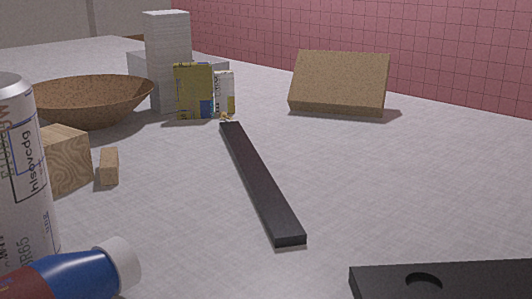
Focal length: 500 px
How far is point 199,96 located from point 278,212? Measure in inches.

10.2

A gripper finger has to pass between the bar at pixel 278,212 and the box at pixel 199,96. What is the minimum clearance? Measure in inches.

1.6

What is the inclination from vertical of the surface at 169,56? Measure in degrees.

0

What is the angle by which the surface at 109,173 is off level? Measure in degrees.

90

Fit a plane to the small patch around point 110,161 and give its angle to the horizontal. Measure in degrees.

0

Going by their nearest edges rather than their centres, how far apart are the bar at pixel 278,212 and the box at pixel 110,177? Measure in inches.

4.1

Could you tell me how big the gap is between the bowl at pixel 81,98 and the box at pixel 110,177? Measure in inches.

2.5

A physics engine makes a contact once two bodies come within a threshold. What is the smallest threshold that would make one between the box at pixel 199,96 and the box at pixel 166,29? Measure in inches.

0.7

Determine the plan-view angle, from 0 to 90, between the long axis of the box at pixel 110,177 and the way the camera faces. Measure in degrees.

15

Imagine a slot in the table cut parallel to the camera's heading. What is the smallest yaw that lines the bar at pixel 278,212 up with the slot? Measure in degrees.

13

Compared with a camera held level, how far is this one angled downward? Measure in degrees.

22

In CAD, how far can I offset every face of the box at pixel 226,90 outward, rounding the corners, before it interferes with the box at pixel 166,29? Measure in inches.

1.1

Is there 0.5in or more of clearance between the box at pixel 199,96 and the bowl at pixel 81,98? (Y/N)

Y

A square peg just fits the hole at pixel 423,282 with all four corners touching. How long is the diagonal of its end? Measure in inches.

0.8

